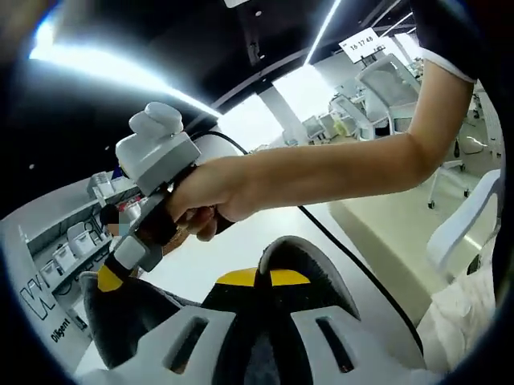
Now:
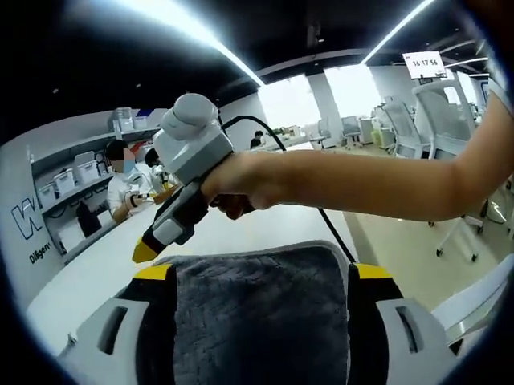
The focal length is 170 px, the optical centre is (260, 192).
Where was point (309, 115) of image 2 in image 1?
[272, 130]
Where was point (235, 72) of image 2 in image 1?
[192, 112]
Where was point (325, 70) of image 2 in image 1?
[274, 82]
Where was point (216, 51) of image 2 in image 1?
[169, 96]
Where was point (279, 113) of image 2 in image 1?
[243, 138]
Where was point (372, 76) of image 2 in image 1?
[318, 72]
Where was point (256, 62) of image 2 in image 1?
[208, 96]
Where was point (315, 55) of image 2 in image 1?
[261, 72]
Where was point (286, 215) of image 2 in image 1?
[280, 222]
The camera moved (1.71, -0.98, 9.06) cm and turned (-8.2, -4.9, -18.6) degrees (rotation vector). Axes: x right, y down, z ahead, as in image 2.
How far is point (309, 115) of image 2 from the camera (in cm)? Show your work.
Same point in image 1: (272, 130)
Lens distortion: too large to triangulate
Depth ≈ 465.0 cm
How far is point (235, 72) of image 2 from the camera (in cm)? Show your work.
Same point in image 1: (192, 112)
Lens distortion: too large to triangulate
Depth ≈ 357.8 cm
